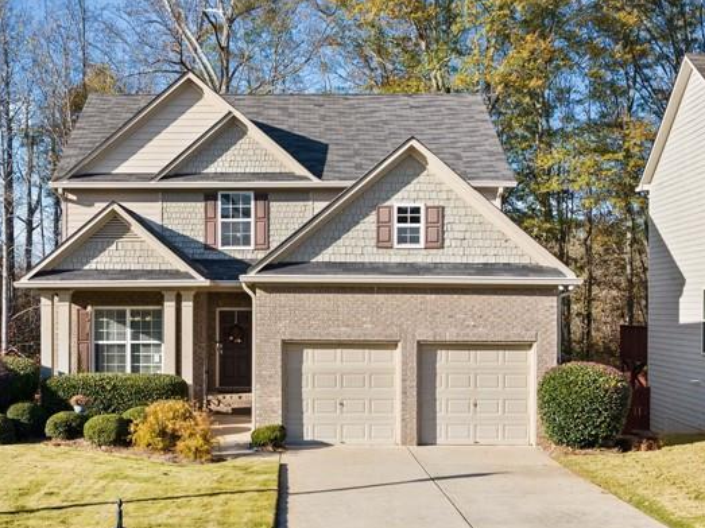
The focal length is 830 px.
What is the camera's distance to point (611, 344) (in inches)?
1520

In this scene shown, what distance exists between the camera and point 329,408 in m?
17.4

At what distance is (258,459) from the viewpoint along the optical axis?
15.4 metres

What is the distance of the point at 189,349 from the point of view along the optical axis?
1889 cm

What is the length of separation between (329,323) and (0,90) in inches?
805

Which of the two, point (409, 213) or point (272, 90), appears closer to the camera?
point (409, 213)

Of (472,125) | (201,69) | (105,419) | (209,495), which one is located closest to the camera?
(209,495)

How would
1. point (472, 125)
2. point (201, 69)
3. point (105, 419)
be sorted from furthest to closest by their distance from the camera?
point (201, 69) > point (472, 125) > point (105, 419)

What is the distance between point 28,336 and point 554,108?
76.9 feet

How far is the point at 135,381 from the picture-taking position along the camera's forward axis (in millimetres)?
17885

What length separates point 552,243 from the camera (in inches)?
1373

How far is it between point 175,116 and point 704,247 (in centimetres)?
1483

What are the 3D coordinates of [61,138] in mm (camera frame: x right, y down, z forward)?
(-12262, -5294, 34223)

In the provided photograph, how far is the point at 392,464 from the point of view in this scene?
15.3 metres

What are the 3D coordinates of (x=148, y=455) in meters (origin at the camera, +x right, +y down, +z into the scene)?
(-3.87, 3.65, 15.23)

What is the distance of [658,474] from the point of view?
14.4m

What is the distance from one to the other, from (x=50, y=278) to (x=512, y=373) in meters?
10.5

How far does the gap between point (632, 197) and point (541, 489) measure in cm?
2285

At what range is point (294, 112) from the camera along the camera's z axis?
25.2m

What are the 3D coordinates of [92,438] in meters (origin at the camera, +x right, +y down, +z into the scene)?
(-5.19, 3.47, 15.89)

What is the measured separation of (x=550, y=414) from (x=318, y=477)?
5371 millimetres

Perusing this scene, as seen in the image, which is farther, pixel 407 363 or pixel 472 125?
pixel 472 125
